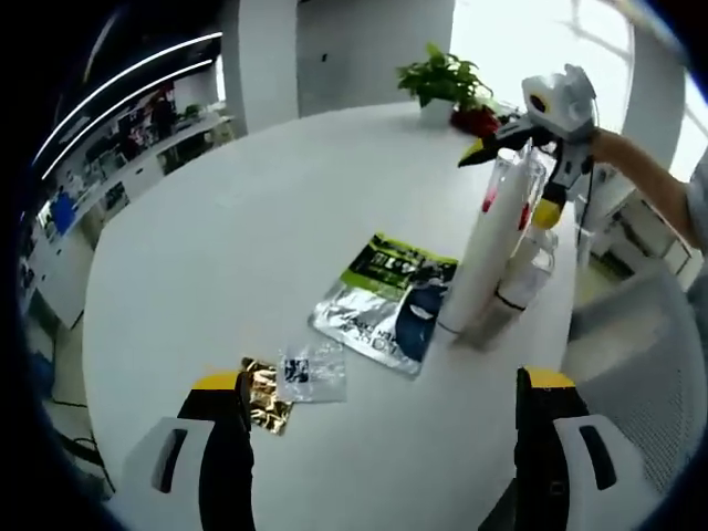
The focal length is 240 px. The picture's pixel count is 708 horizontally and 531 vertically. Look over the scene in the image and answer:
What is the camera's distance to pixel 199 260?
278mm

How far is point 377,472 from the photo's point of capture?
135mm

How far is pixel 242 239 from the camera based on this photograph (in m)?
0.308

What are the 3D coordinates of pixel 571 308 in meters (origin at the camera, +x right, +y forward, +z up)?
(0.270, 0.240, -0.049)

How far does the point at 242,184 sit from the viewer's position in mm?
432

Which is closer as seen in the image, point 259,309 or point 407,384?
point 407,384

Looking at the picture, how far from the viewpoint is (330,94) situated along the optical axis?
85.62 inches

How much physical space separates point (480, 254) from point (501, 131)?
0.740 feet

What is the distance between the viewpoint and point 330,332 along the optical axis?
21.9 centimetres

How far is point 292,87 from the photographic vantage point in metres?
1.879

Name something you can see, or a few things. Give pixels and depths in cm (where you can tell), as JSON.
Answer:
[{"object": "potted green plant", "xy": [439, 81], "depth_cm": 62.7}, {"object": "small clear plastic sachet", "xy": [311, 371]}, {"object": "clear bottle", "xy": [527, 269]}, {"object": "round white table", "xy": [221, 254], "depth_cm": 28.6}, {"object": "gold foil packet", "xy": [262, 394], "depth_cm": 17.2}, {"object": "tall white tube", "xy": [478, 261], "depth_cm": 12.6}]

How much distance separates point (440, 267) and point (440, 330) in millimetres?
102

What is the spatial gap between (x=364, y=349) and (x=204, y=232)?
33.8 cm

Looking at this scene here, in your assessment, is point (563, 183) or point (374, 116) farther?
point (374, 116)

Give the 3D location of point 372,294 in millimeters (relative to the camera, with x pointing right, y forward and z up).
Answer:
(-4, 248, -23)

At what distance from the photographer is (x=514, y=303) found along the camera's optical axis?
0.146 metres

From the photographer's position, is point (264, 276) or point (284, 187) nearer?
point (264, 276)

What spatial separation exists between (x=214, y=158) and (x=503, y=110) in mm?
1635
